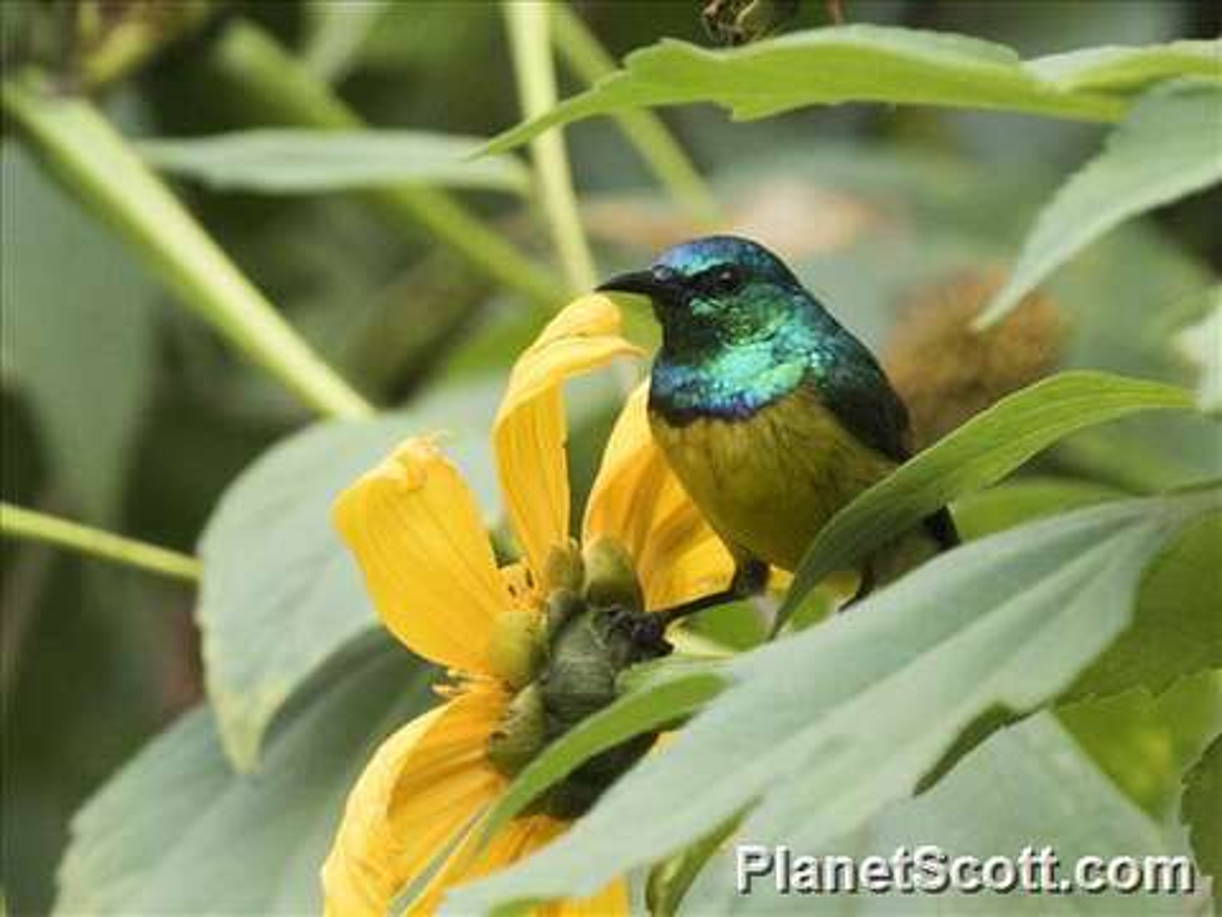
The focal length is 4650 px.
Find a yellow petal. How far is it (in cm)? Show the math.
Pixel: (546, 421)
Edge pixels: (528, 564), (584, 296)
Apparent size = sqrt((584 - 528)^2 + (564 - 296)^2) = 274 px
Actual size: about 3.8 cm
Distance from the camera = focal length * actual size / apparent size = 4650 * 3.8 / 274 = 64.5 cm
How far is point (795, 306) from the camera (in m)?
0.701
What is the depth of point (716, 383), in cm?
68.5
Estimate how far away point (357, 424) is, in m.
0.921
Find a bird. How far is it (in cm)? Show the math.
Pixel: (767, 408)
Edge pixels: (681, 245), (864, 592)
Apparent size = sqrt((864 - 681)^2 + (592 - 245)^2) = 392 px
Actual size: about 5.8 cm
Distance from the camera = focal length * actual size / apparent size = 4650 * 5.8 / 392 = 68.8 cm
